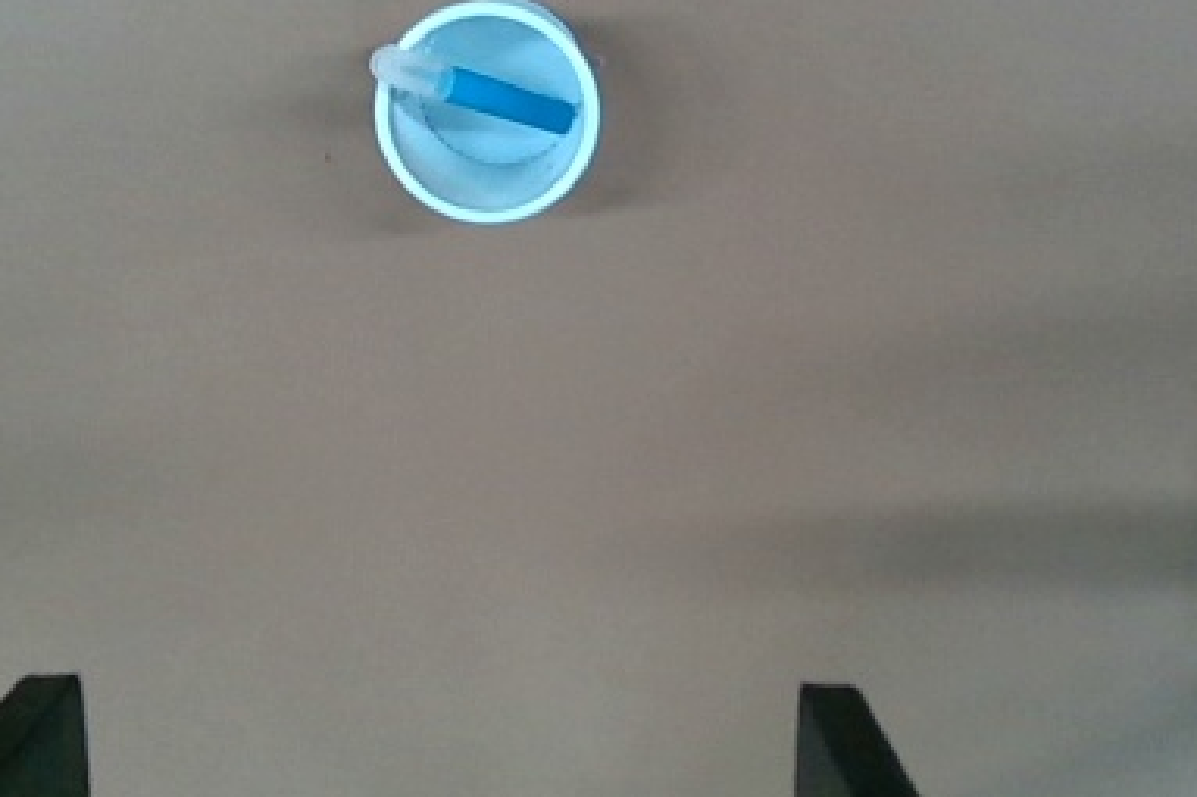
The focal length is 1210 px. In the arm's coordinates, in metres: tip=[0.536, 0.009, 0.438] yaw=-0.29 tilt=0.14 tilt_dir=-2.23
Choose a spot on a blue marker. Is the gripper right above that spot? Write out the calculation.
Blue marker: at (495, 98)
Where the gripper would land: (540, 212)
Offset right in the picture ≈ -0.020 m
Offset up in the picture ≈ 0.043 m
Picture right, in the arm's axes = (cos(yaw), sin(yaw)) = (cos(-0.29), sin(-0.29)) = (0.958, -0.286)
Picture up, in the arm's axes = (-sin(yaw), cos(yaw)) = (0.286, 0.958)
Move = offset right * picture right + offset up * picture up = -0.020 * (0.958, -0.286) + 0.043 * (0.286, 0.958) = (-0.007, 0.047) m
Target = tip + move = (0.536, 0.009) + (-0.007, 0.047) = (0.529, 0.056) m
Distance to move = sqrt((-0.007)^2 + 0.047^2) = 0.048 m
Lined up (within 0.02 m)? 0.048 >= 0.02, so no
